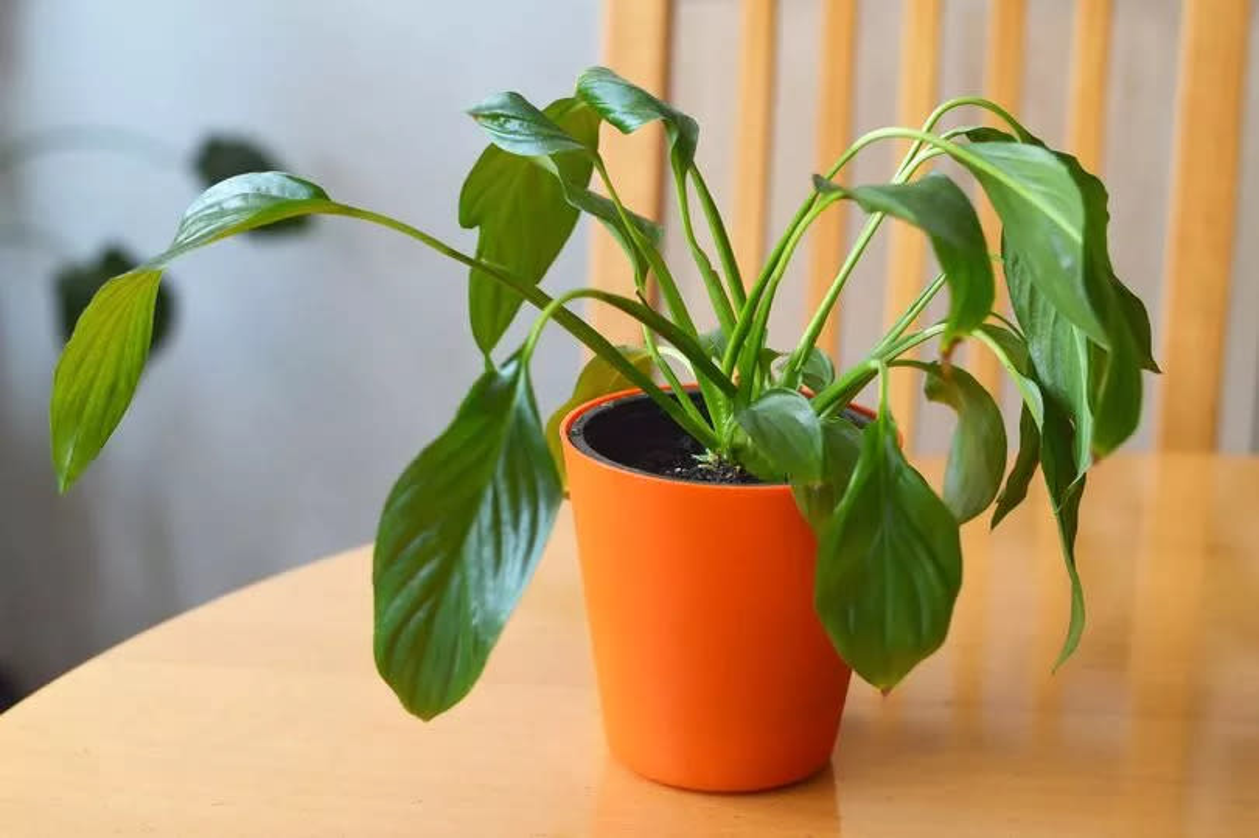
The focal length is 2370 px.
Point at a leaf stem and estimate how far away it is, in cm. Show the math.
Location: (578, 324)
Opposite edges: (330, 202), (731, 392)
Span in pixels = √((731 - 330)² + (392 - 202)²) = 444 px
True span ≈ 17.6 cm
Depth = focal length × true span / span in pixels = 2370 × 17.6 / 444 = 93.9 cm
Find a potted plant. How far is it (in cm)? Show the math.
Location: (704, 464)
Opposite edges: (59, 456), (1140, 401)
Span in pixels = √((1140 - 59)² + (456 - 401)²) = 1082 px
True span ≈ 43.1 cm
Depth = focal length × true span / span in pixels = 2370 × 43.1 / 1082 = 94.4 cm
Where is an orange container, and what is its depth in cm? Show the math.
Location: (704, 625)
Opposite edges: (599, 398), (776, 784)
Span in pixels = √((776 - 599)² + (784 - 398)²) = 425 px
True span ≈ 17.4 cm
Depth = focal length × true span / span in pixels = 2370 × 17.4 / 425 = 97.0 cm
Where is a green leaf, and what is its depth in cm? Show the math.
Location: (460, 543)
Opposite edges: (408, 708), (516, 356)
Span in pixels = √((516 - 408)² + (708 - 356)²) = 368 px
True span ≈ 13.3 cm
Depth = focal length × true span / span in pixels = 2370 × 13.3 / 368 = 85.7 cm
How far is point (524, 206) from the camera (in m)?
1.04
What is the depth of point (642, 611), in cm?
97.3
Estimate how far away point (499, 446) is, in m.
0.86
